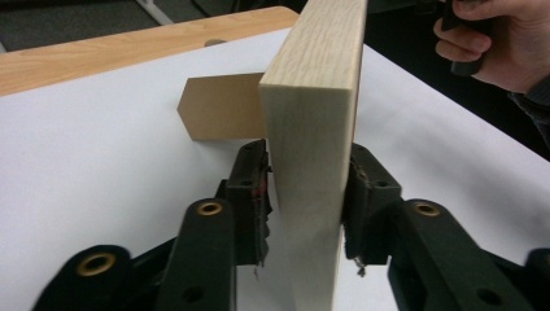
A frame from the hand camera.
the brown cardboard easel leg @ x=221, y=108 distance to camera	10.1 inches
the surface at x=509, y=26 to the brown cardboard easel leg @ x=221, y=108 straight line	10.0 inches
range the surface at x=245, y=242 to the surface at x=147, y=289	1.1 inches
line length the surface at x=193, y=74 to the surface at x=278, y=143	12.2 inches
